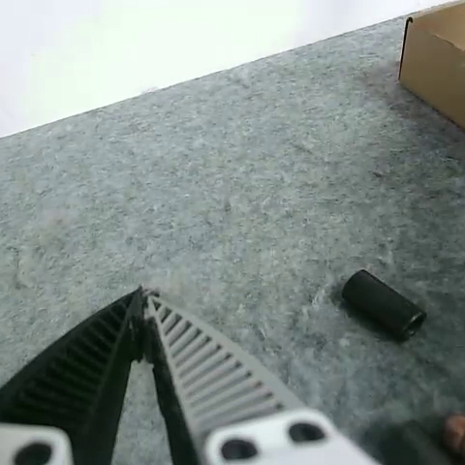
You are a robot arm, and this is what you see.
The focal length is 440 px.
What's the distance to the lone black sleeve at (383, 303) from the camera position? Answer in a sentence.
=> The z-distance from the camera to the lone black sleeve at (383, 303) is 20.0 cm.
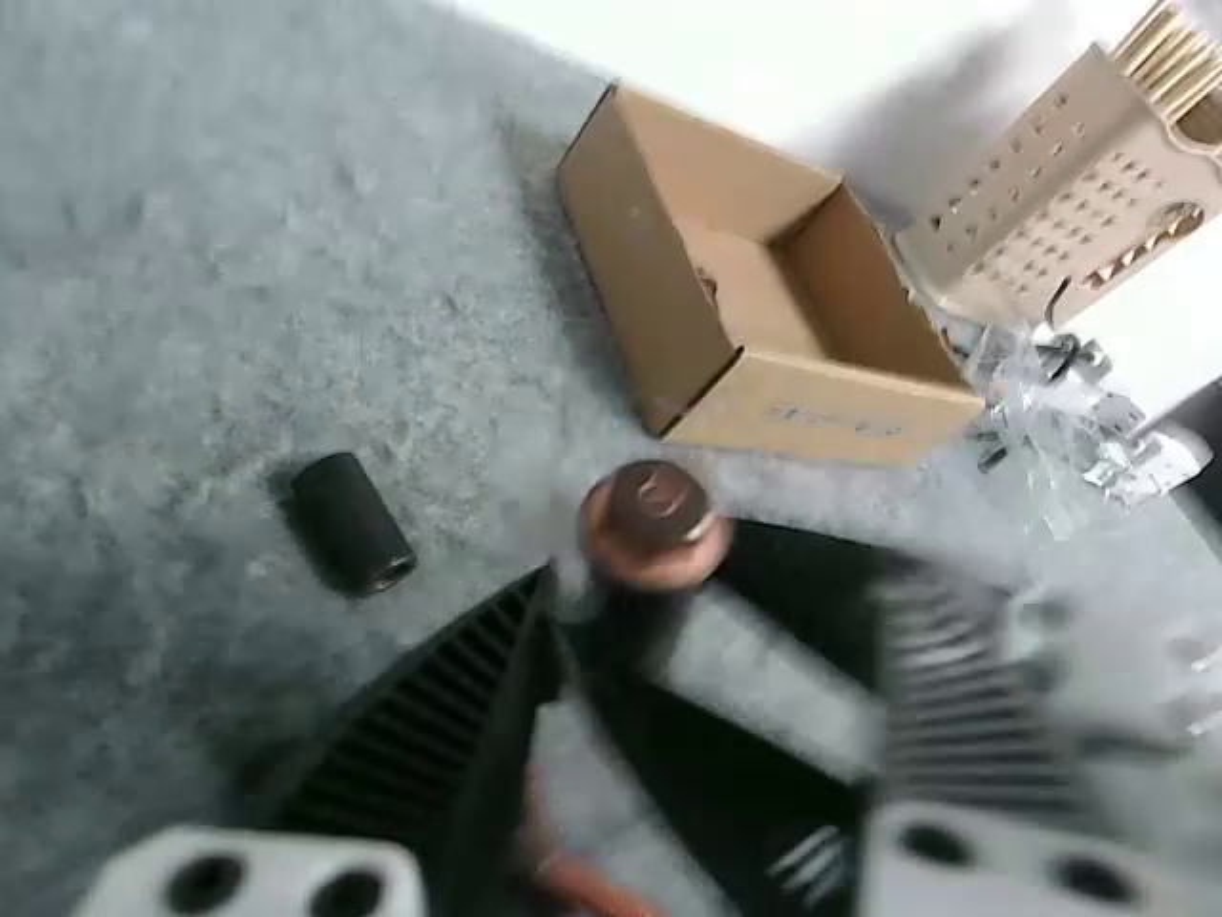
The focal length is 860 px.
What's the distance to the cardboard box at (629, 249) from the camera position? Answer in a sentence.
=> The z-distance from the camera to the cardboard box at (629, 249) is 33.0 cm.
